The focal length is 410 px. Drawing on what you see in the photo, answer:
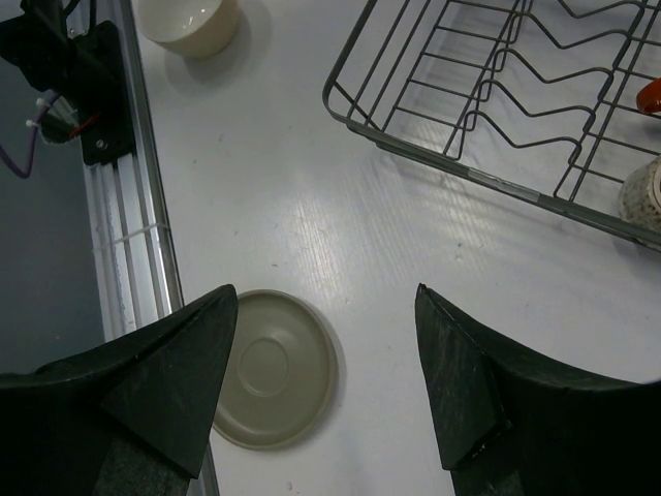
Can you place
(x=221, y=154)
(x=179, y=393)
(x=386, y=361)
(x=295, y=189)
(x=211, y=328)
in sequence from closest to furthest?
1. (x=179, y=393)
2. (x=211, y=328)
3. (x=386, y=361)
4. (x=295, y=189)
5. (x=221, y=154)

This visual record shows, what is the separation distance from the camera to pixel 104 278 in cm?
46.4

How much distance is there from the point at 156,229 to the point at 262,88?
200 millimetres

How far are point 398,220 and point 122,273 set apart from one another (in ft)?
1.037

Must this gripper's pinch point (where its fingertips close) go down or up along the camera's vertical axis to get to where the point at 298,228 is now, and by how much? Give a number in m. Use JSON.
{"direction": "up", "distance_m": 0.036}

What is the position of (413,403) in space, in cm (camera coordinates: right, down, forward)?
(6.4, 13.5, 34.8)

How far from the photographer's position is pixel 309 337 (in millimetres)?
380

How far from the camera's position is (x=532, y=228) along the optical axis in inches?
13.77

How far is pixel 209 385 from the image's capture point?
118 mm

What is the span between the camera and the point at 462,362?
0.089 meters

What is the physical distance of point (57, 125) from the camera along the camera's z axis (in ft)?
1.736

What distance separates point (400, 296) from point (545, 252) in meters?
0.129

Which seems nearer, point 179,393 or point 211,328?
point 179,393

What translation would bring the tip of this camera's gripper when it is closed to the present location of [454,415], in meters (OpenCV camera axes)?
(0.033, 0.022, -0.054)

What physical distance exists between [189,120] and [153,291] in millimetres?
205

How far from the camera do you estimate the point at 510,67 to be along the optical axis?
1.248 ft

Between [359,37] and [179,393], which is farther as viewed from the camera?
[359,37]

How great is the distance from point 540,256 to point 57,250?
53.8 centimetres

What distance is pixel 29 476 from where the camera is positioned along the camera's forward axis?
5.6cm

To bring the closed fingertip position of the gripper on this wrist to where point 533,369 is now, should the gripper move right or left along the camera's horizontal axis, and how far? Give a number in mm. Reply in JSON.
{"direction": "right", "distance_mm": 41}

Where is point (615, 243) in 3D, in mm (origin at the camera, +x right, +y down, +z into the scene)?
(226, -2, 329)

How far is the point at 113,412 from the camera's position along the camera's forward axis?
6.9cm

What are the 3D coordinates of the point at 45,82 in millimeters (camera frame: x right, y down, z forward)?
(-323, -181, 442)

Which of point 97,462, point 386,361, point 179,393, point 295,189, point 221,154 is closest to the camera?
point 97,462

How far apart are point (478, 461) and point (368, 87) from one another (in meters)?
0.399

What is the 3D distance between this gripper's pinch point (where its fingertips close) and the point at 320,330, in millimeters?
233

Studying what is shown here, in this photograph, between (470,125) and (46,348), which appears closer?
(470,125)
